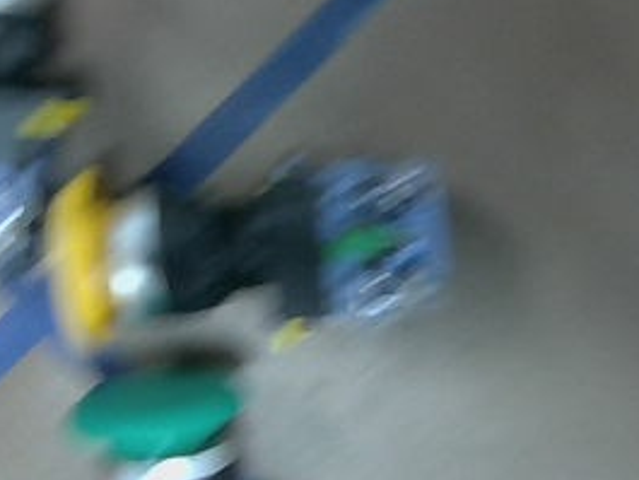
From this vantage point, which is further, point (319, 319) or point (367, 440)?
point (367, 440)

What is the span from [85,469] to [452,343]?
0.09 metres

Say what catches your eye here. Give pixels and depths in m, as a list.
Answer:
- green button [157,428]: 0.263 m

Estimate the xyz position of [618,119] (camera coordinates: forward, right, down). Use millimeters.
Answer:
(262, 72, -29)

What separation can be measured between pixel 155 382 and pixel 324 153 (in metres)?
0.07

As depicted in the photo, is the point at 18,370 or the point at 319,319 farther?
the point at 18,370

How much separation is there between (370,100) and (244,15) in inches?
1.39

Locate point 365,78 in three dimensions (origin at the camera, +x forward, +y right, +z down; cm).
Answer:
(26.4, 1.1, -3.8)

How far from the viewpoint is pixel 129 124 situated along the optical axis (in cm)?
26.7

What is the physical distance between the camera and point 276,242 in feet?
0.83

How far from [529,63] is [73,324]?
4.76 inches

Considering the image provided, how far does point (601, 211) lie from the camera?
0.870 ft

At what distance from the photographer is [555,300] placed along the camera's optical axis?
0.880ft

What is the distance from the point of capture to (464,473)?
27.4cm

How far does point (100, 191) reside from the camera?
10.31 inches

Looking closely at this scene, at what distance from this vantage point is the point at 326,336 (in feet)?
0.89

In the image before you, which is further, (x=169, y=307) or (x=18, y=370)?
(x=18, y=370)

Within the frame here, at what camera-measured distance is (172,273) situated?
0.25 m
